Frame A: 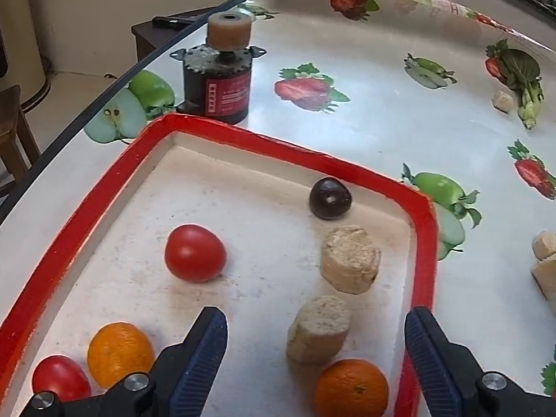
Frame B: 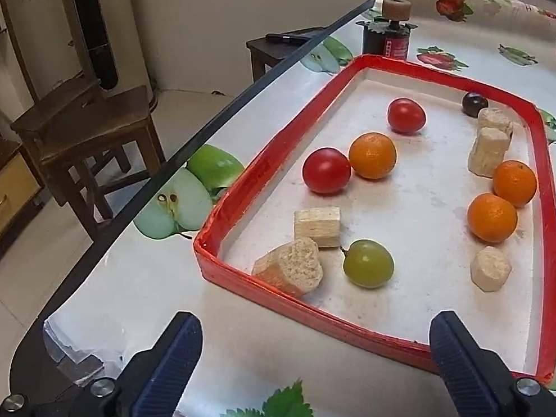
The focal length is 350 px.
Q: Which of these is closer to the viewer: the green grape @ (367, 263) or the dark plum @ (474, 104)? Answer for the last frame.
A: Between the green grape @ (367, 263) and the dark plum @ (474, 104), the one more in the foreground is the green grape.
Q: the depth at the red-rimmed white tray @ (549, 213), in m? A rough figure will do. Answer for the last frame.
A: The red-rimmed white tray @ (549, 213) has a depth from the camera of 0.21 m.
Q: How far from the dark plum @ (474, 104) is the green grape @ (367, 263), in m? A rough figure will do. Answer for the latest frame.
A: The Euclidean distance from the green grape @ (367, 263) to the dark plum @ (474, 104) measures 0.24 m.
